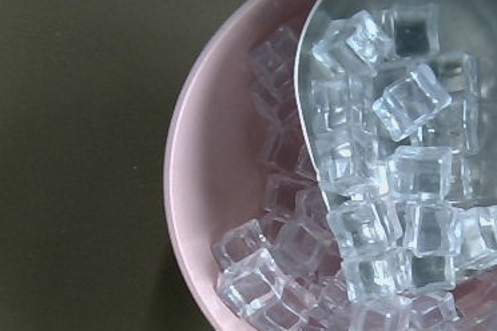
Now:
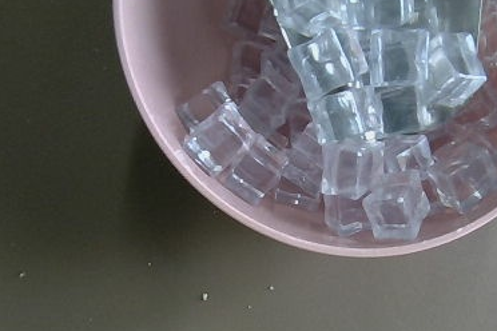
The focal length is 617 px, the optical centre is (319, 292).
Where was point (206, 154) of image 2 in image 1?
[236, 293]
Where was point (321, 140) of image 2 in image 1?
[350, 295]
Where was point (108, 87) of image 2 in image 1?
[142, 203]
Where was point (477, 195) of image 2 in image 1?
out of view
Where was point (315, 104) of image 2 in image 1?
[348, 260]
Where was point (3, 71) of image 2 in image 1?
[40, 181]
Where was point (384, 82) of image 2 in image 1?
[416, 247]
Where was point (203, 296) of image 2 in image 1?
out of view
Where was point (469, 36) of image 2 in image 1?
out of view
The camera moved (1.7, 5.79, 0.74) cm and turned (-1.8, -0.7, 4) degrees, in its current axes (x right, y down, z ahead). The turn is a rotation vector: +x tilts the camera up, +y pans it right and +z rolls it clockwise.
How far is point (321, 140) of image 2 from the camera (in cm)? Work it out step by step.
Match in image 1: (350, 295)
Lens distortion: small
Corrected for the turn = (350, 295) rotated by (1.8, 0.7, -4) degrees = (357, 273)
Parallax in y = 273 − 140 = 133 px
Pixels from centre = 273 − 292 = -19 px
Depth = (focal length × move down − pixels from centre × move ahead) ÷ parallax = (617 × 5.79 − (-19) × 0.74) ÷ 133 = (3572.43 − (-14.06)) ÷ 133 = 3586.49 ÷ 133 = 27.0 cm
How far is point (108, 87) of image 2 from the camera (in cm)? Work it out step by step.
Match in image 1: (142, 203)
Lens distortion: small
Corrected for the turn = (142, 203) rotated by (1.8, 0.7, -4) degrees = (143, 196)
Parallax in y = 196 − 87 = 109 px
Pixels from centre = 196 − 292 = -96 px
Depth = (focal length × move down − pixels from centre × move ahead) ÷ parallax = (617 × 5.79 − (-96) × 0.74) ÷ 109 = (3572.43 − (-71.04)) ÷ 109 = 3643.47 ÷ 109 = 33.4 cm
